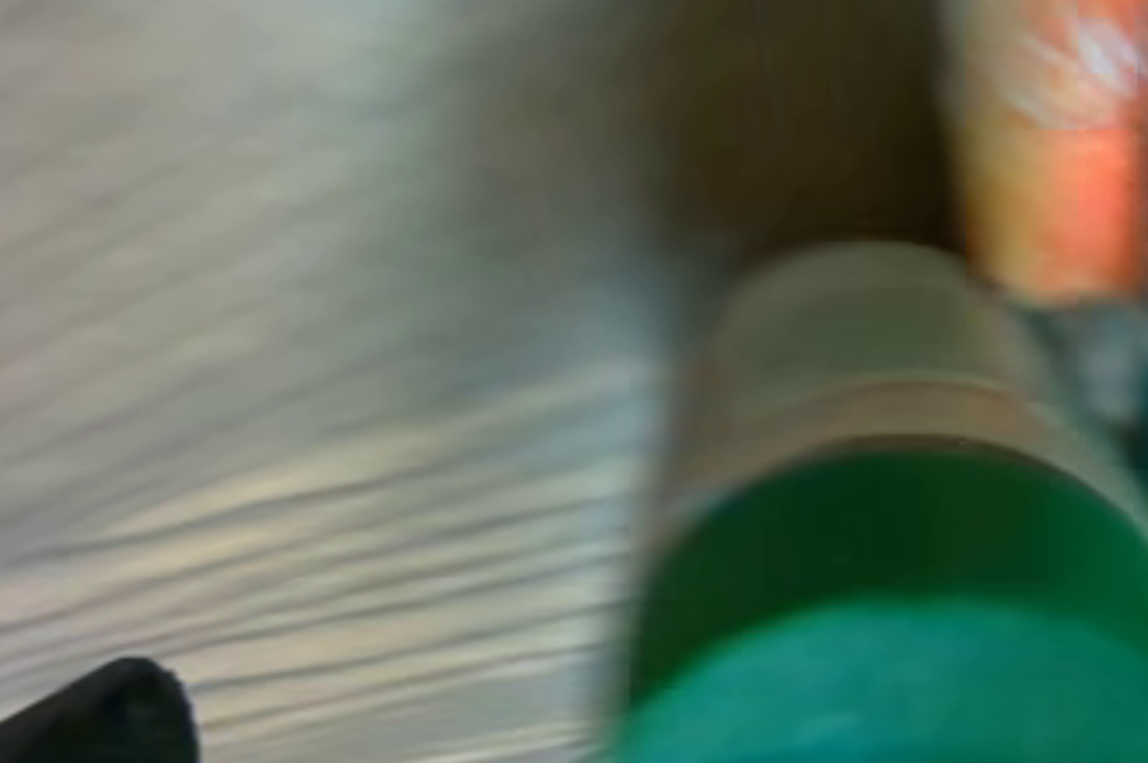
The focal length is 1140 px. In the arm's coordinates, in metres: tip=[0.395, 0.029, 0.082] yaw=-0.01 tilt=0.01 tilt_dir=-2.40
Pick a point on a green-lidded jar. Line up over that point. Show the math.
Green-lidded jar: at (932, 761)
Going straight down, the gripper lands at: (730, 704)
Gap right in the image: about 0.018 m
Gap up in the image: about -0.006 m
Image right, in the arm's axes = (cos(yaw), sin(yaw)) = (cos(-0.01), sin(-0.01)) = (1.000, -0.010)
Image up, in the arm's axes = (-sin(yaw), cos(yaw)) = (0.010, 1.000)
Move = gap right * image right + gap up * image up = 0.018 * (1.000, -0.010) + (-0.006) * (0.010, 1.000) = (0.018, -0.006) m
Target = tip + move = (0.395, 0.029) + (0.018, -0.006) = (0.413, 0.023) m
Length of the move = sqrt(0.018^2 + (-0.006)^2) = 0.019 m
Already lined up (within 0.02 m)? 0.019 < 0.02, so yes
